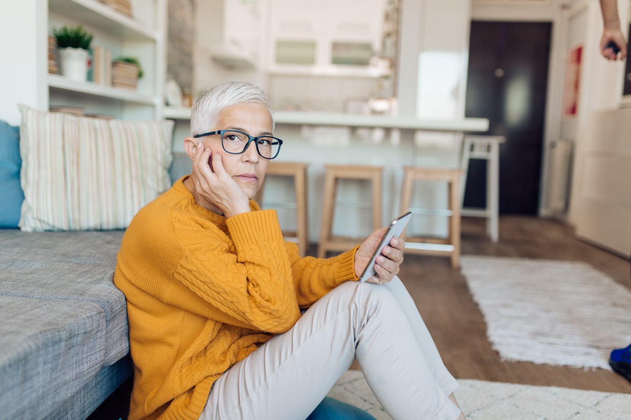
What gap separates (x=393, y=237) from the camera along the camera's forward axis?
1.07 m

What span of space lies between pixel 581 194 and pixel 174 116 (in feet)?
11.8

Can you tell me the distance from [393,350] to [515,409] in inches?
30.4

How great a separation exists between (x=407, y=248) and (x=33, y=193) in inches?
87.8

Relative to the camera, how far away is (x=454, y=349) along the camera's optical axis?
2010 millimetres

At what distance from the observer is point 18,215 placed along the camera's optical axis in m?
1.78

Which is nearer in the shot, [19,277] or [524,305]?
[19,277]

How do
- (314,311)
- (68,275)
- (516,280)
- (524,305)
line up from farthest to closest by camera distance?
(516,280), (524,305), (68,275), (314,311)

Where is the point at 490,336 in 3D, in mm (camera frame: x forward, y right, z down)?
(2162, 725, 525)

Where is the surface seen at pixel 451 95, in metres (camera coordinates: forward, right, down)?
(4.01, 1.05, -0.88)

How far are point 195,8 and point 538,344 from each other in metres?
4.24

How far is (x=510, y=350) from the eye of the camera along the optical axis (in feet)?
6.60

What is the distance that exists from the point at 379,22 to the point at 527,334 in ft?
15.5

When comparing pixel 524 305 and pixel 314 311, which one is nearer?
pixel 314 311

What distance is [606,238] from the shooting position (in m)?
4.19

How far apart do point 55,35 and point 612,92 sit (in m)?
4.46

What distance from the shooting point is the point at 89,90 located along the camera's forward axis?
2680 mm

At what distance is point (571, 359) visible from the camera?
1.94 m

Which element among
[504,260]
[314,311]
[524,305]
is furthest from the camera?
[504,260]

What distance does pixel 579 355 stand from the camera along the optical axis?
199 cm

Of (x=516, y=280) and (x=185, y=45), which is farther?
(x=185, y=45)

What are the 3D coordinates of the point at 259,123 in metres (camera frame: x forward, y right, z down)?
(1.11, -0.12, -0.18)

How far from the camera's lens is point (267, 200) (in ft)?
12.9
